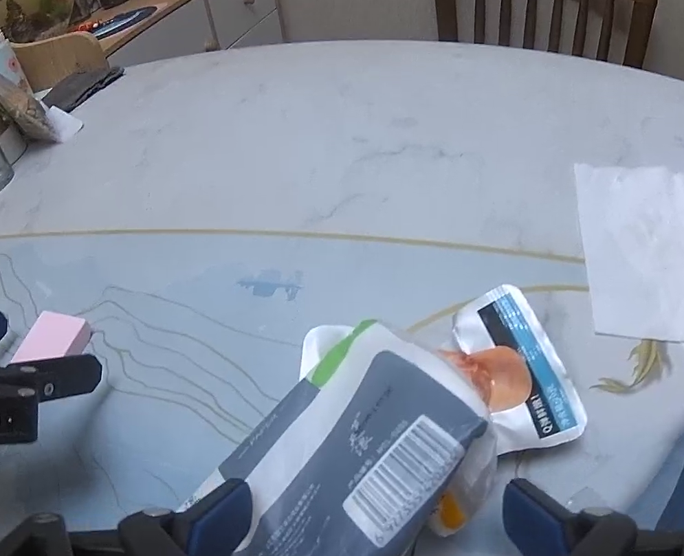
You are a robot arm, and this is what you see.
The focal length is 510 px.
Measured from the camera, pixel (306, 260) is 284 millimetres away.
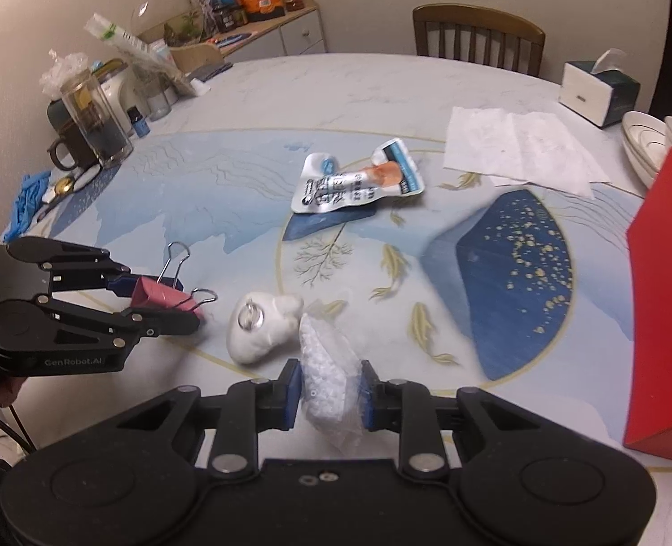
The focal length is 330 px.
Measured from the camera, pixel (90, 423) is 204 millimetres away.
